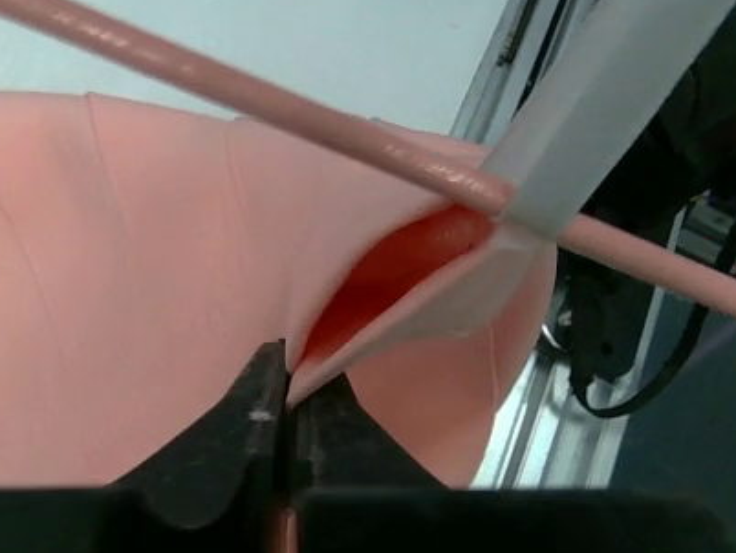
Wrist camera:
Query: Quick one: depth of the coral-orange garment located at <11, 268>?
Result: It's about 261 millimetres away.
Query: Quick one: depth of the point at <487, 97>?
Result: It's about 351 millimetres away.
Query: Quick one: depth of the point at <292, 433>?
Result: It's about 97 millimetres away.
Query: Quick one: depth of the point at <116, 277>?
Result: It's about 271 millimetres away.
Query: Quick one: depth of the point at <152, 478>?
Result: It's about 78 millimetres away.
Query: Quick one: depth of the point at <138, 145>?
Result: It's about 293 millimetres away.
